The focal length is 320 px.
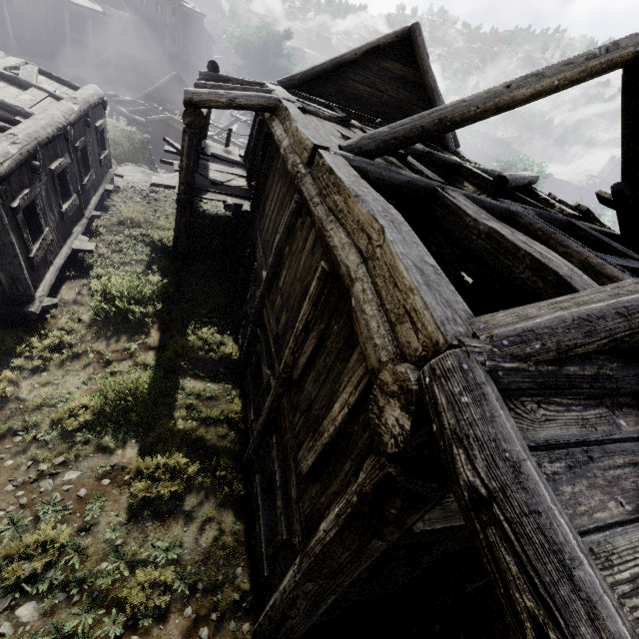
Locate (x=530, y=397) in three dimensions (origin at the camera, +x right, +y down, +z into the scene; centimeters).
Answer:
(138, 51, 209)

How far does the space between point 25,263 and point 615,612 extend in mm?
9834

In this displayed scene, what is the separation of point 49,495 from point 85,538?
3.27ft

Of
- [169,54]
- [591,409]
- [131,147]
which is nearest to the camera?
[591,409]

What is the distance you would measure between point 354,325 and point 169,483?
491 centimetres

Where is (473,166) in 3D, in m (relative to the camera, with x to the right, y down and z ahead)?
(5.39, -5.36, 11.17)

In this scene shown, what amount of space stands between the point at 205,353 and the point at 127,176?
40.2 ft

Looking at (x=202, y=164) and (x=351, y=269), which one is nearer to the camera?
(x=351, y=269)

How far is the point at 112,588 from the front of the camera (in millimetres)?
4637

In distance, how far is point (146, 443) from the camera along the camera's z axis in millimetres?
6160

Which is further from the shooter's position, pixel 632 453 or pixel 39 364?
pixel 39 364

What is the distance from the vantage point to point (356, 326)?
300cm

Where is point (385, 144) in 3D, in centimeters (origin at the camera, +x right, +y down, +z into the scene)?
(111, -293, 535)

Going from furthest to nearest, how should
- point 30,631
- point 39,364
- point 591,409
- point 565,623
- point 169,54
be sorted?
point 169,54 > point 39,364 > point 30,631 > point 591,409 > point 565,623

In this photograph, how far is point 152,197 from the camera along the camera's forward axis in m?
14.2

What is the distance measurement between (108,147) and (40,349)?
10.0 m

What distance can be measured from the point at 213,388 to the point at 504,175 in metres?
9.53

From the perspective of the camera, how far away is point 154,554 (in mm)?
5000

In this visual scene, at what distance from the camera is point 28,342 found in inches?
272

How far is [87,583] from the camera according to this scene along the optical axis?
4.56 m

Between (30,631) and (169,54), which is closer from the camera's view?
(30,631)

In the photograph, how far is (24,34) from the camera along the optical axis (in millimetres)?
30328

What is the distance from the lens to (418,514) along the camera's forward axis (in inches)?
91.7
